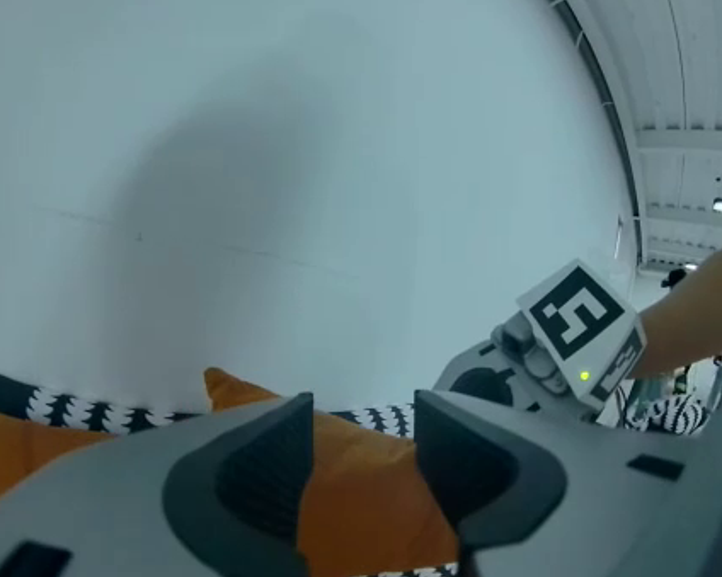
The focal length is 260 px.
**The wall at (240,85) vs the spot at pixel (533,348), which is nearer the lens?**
The spot at pixel (533,348)

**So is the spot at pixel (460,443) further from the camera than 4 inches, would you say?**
No

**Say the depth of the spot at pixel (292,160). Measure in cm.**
About 38.6 centimeters

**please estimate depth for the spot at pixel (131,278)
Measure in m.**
About 0.306 meters

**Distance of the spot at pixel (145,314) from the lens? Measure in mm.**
About 326 millimeters

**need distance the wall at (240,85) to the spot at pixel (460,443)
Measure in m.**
About 0.492 meters

